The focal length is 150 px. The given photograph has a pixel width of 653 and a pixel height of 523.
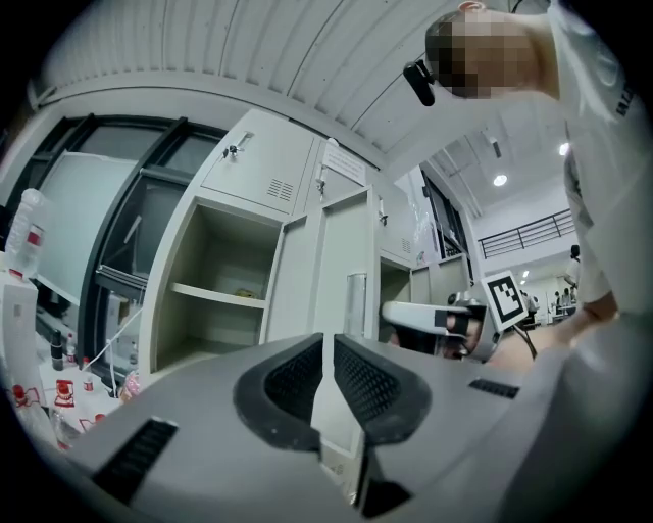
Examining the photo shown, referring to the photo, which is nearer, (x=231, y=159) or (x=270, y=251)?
(x=231, y=159)

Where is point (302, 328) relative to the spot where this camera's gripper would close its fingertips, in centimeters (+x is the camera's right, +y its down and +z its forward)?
(-5.4, 6.4, 14.3)

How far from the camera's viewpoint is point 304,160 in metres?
0.482

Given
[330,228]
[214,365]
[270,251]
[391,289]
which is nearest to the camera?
[214,365]

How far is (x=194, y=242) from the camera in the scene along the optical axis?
0.376m

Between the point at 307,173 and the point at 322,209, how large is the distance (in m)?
0.260

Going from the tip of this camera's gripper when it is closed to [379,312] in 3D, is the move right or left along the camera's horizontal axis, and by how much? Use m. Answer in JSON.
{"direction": "right", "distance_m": 0.055}

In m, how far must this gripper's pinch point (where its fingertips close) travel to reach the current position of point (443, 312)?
0.119

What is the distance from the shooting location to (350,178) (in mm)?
577

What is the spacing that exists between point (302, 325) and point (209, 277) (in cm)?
57.6

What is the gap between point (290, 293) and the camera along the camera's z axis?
30.8cm

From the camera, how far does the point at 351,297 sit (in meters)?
0.212

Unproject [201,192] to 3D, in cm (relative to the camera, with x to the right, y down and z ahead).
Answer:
(-31.6, -17.0, 29.8)

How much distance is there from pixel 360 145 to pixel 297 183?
1.382 m

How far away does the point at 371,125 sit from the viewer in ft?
4.051

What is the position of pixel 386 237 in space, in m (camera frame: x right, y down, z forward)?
(0.232, -0.097, 0.602)

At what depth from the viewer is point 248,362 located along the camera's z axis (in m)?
0.065

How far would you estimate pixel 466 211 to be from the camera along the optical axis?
4202 millimetres

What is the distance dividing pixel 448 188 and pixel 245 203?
540.1 centimetres

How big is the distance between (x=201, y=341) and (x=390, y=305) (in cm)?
71.0

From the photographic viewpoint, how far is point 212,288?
575mm

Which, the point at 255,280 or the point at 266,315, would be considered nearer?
the point at 266,315

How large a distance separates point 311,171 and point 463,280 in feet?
2.123

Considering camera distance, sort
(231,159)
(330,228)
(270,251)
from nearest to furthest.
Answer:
(330,228) < (231,159) < (270,251)

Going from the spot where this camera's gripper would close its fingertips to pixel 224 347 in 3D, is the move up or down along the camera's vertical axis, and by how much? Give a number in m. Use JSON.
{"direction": "down", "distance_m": 0.293}

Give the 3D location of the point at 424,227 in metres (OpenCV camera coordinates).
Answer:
(0.693, -0.246, 0.998)

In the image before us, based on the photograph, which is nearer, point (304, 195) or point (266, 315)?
point (266, 315)
